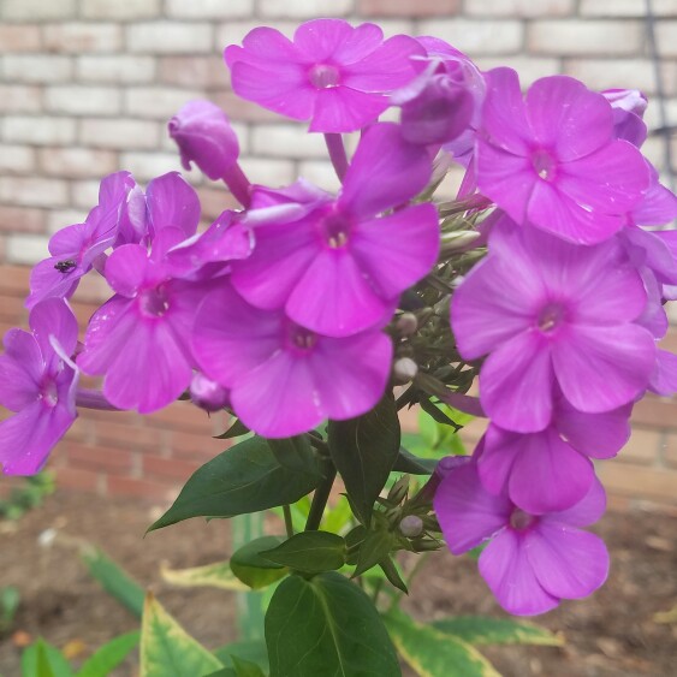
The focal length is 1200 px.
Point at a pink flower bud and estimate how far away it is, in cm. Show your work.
Position in the image: (205, 138)
Edges: (185, 105), (226, 172)
Span in pixels = √((226 - 185)² + (172 - 105)²) = 79 px
Real span ≈ 1.1 cm
Depth = focal length · real span / span in pixels = 1200 · 1.1 / 79 = 16.7 cm
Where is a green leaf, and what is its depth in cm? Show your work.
Position in the image: (238, 485)
Edges: (148, 529), (318, 469)
Span in pixels = √((318 - 148)² + (529 - 469)²) = 180 px
Real span ≈ 3.0 cm
Depth = focal length · real span / span in pixels = 1200 · 3.0 / 180 = 20.0 cm
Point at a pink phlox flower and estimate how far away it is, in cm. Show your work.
Position in the image: (552, 326)
Edges: (480, 263), (636, 396)
Span in pixels = √((636 - 480)² + (396 - 263)²) = 205 px
Real span ≈ 2.6 cm
Depth = focal length · real span / span in pixels = 1200 · 2.6 / 205 = 15.2 cm
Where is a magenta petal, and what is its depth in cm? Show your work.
Position in the image: (603, 364)
Edges: (556, 373), (654, 356)
Span in pixels = √((654 - 556)² + (373 - 356)²) = 99 px
Real span ≈ 1.3 cm
Depth = focal length · real span / span in pixels = 1200 · 1.3 / 99 = 15.8 cm
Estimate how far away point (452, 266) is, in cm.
17.6
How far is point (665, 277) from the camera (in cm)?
17.1
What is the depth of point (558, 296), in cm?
15.7
